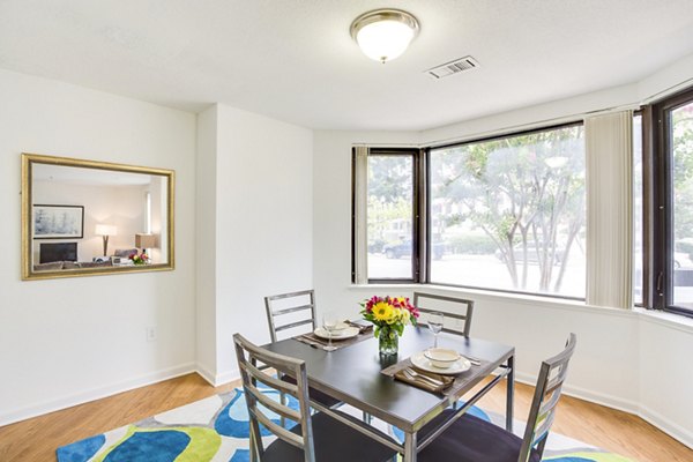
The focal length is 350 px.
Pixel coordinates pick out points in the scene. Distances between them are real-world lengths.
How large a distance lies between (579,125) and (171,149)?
360 centimetres

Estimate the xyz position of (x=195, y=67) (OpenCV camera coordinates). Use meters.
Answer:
(-1.03, -1.12, 2.37)

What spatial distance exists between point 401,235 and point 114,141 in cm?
286

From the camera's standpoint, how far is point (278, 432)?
131 centimetres

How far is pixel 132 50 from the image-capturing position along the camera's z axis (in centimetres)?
214

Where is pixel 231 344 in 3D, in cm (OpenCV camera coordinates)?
(-104, 103, 314)

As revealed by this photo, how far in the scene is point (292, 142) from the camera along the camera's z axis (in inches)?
144

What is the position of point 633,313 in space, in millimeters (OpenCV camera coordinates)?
(2153, 620, 2604)

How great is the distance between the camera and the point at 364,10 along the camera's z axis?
174cm

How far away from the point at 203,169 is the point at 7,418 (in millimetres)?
2271

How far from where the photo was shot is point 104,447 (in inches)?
84.0

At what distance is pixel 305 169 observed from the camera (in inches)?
149

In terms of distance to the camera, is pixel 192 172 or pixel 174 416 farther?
pixel 192 172

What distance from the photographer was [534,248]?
324 cm

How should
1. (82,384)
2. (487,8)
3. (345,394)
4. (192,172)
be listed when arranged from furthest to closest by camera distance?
(192,172) → (82,384) → (487,8) → (345,394)

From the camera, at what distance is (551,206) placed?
313 cm

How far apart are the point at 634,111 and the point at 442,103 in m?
1.42

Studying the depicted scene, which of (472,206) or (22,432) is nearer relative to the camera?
(22,432)

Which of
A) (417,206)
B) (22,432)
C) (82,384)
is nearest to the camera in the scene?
(22,432)

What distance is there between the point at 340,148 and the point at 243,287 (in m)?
1.80

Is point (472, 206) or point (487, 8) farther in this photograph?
point (472, 206)

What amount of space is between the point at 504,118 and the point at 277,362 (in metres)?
3.10

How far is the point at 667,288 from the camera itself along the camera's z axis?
2.51 metres
